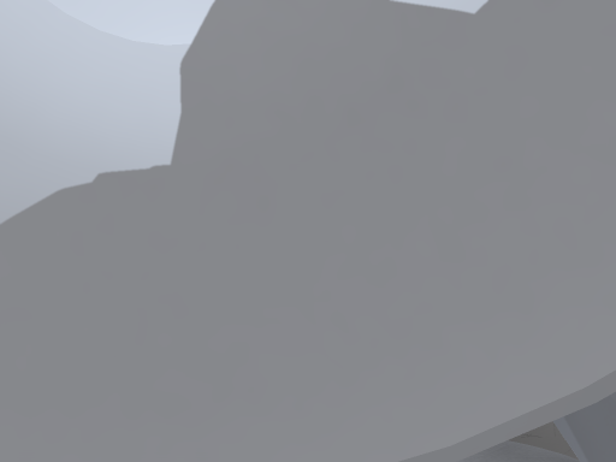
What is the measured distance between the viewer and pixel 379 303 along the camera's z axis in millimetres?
65

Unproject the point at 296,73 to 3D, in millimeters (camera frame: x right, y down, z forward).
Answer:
(-2, -33, 87)

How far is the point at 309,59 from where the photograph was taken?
8.6cm

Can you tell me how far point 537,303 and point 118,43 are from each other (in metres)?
0.091

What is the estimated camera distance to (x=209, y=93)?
3.49 inches

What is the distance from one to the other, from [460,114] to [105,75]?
7.3 centimetres

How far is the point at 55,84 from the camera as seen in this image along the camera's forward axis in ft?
0.283

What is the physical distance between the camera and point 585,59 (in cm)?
6.1

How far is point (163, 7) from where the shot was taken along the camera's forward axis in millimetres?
84

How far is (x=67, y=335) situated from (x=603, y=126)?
8.9 cm

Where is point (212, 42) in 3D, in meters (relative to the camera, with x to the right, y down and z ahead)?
(-0.020, -0.040, 0.087)

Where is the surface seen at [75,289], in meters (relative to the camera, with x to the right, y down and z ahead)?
(-0.042, 0.011, 0.074)

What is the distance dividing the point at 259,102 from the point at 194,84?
15mm

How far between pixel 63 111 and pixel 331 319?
0.071m

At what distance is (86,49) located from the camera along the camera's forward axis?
0.086m

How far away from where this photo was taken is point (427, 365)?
56 millimetres

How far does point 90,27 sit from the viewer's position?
0.278 ft
